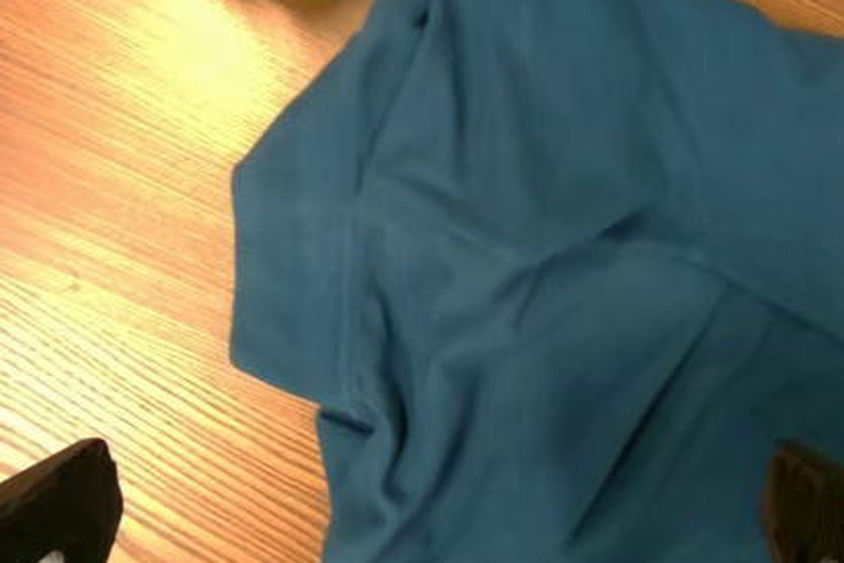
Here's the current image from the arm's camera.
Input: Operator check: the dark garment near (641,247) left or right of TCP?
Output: I'd say right.
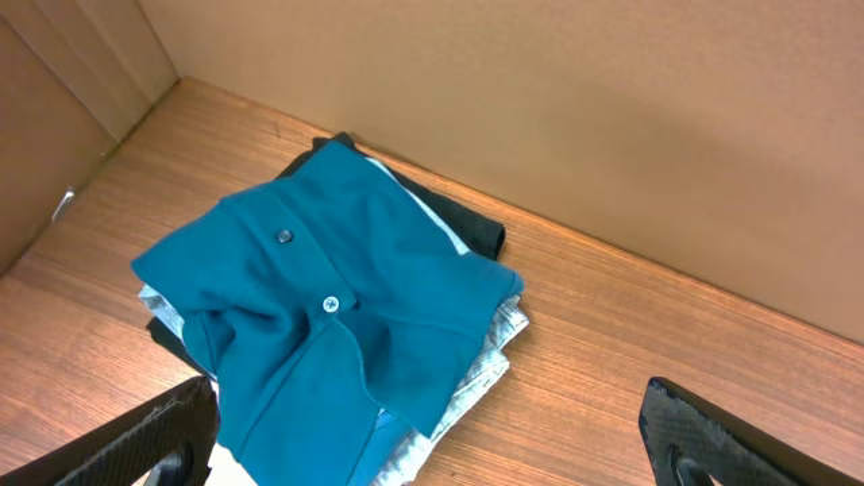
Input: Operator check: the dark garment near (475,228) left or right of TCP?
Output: I'd say right.
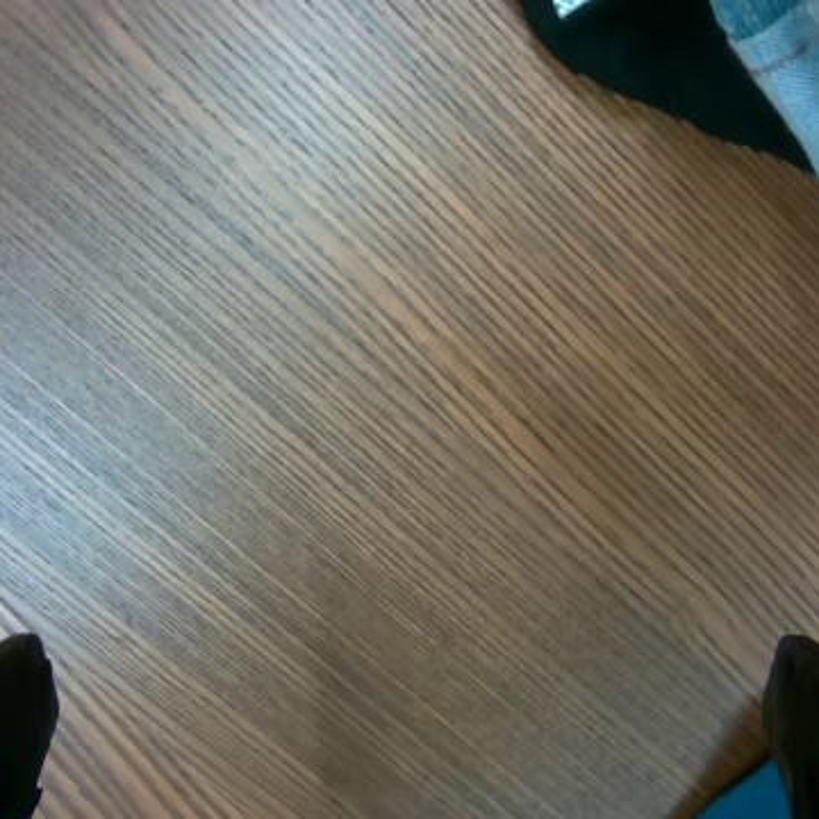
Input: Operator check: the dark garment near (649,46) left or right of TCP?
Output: I'd say right.
